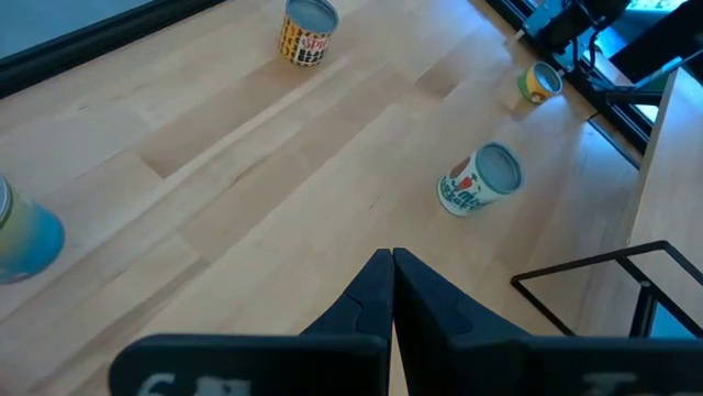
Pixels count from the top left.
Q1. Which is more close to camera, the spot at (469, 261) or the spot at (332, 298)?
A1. the spot at (332, 298)

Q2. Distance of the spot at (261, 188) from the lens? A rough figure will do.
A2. about 15 inches

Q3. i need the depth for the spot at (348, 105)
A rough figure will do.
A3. about 18 inches

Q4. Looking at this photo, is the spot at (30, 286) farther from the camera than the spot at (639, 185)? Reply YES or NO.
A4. NO

